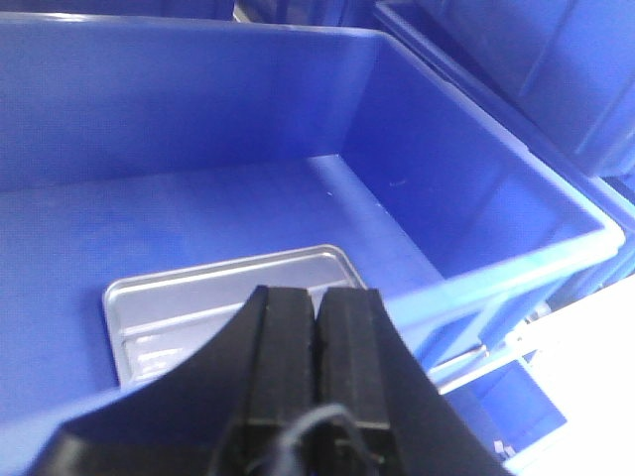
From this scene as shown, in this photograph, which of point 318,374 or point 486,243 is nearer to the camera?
point 318,374

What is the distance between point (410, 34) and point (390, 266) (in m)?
0.304

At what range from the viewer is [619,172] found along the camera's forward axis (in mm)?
477

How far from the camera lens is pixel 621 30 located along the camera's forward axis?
423 millimetres

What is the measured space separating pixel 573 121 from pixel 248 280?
34.8 cm

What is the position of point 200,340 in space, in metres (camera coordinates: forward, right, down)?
(0.396, -0.085, 0.101)

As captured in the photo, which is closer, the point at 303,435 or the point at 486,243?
the point at 303,435

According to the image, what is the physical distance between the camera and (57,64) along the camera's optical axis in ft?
1.295

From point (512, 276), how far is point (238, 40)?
314mm

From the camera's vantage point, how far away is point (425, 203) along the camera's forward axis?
53.0 centimetres

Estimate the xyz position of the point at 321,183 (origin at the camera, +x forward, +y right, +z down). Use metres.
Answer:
(0.590, 0.018, -0.039)

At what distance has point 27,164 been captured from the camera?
441mm

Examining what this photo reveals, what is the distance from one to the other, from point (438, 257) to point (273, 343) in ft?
1.521

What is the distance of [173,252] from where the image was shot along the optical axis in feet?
1.488

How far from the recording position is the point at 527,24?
1.674 feet

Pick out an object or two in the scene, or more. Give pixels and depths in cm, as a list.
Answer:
- silver tray (190, 302): 41.9 cm
- blue box (199, 130): 50.6 cm

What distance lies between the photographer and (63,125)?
1.416 feet

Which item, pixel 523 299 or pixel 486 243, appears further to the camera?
pixel 486 243
